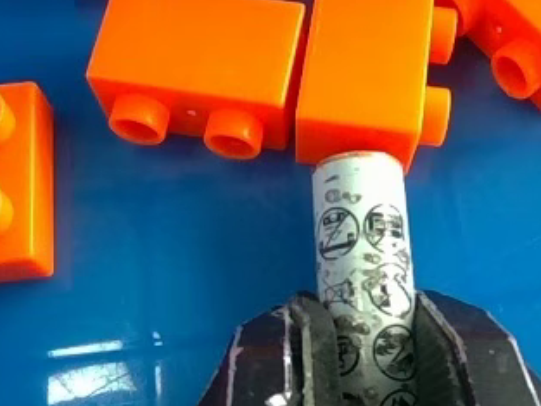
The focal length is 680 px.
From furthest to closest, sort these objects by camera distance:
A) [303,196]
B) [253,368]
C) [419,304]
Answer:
[303,196] → [419,304] → [253,368]

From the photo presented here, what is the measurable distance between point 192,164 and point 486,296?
56 mm

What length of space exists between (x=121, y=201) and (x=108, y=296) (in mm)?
17

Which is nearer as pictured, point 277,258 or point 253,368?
point 253,368

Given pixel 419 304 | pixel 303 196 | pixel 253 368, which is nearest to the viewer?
pixel 253 368

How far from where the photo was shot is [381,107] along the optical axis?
10.7 centimetres

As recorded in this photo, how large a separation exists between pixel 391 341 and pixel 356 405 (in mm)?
10

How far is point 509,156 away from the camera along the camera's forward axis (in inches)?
4.79

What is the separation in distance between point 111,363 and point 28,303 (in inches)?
0.71

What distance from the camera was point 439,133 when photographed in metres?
0.113

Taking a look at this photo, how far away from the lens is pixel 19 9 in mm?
137

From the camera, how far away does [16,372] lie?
4.42 inches

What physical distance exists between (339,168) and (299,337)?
0.031 metres

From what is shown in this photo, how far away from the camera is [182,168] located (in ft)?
0.406

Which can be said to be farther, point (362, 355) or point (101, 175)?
point (101, 175)

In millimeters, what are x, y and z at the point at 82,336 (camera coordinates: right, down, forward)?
(-32, 22, 114)

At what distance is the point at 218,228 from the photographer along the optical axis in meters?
0.120

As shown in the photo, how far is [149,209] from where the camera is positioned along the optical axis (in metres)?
0.121

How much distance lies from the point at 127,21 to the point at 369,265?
58 mm

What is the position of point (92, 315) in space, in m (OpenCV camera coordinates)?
(-0.030, 0.019, 0.115)

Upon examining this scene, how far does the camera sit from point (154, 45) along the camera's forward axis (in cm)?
11.4

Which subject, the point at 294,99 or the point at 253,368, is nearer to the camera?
the point at 253,368

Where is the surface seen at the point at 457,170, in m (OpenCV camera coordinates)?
(0.033, -0.006, 0.121)
